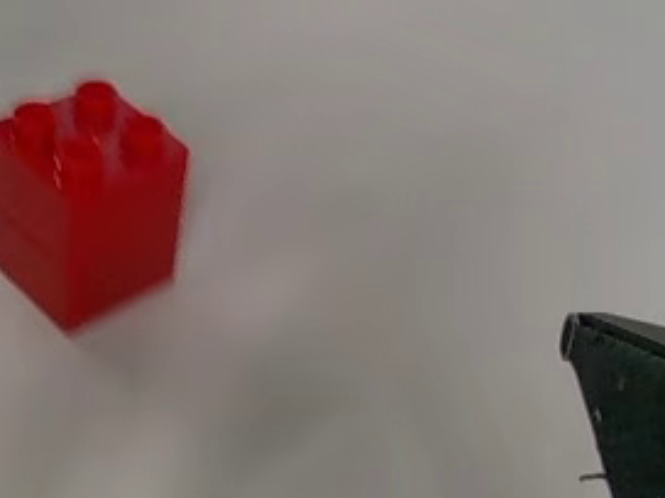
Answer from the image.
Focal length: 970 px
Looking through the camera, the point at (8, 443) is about 17.9 cm away.
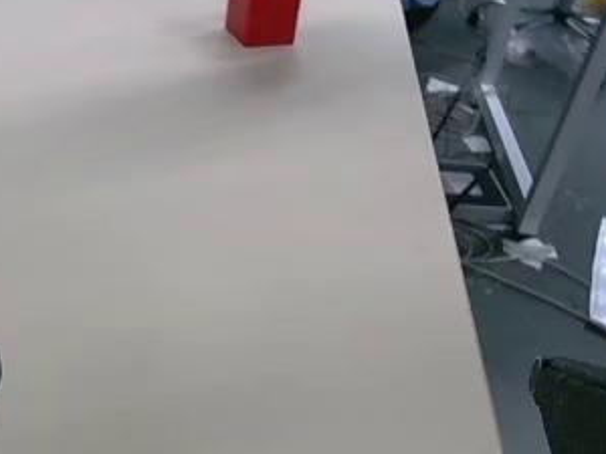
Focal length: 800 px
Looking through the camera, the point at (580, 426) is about 9.5 cm away.
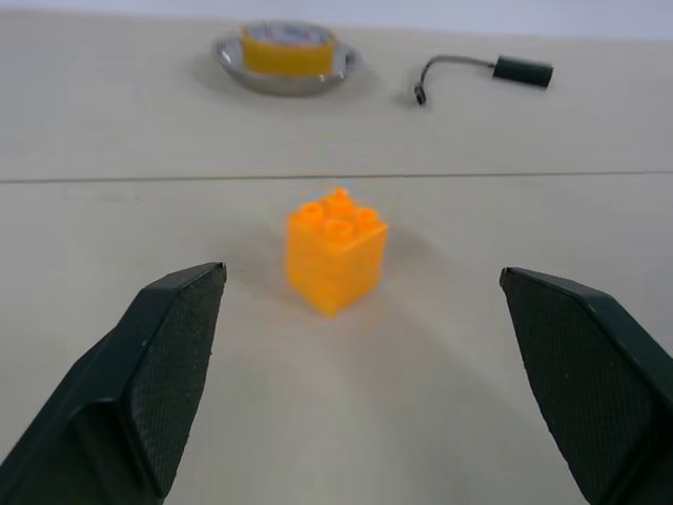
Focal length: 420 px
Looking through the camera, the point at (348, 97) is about 39.4 cm away.
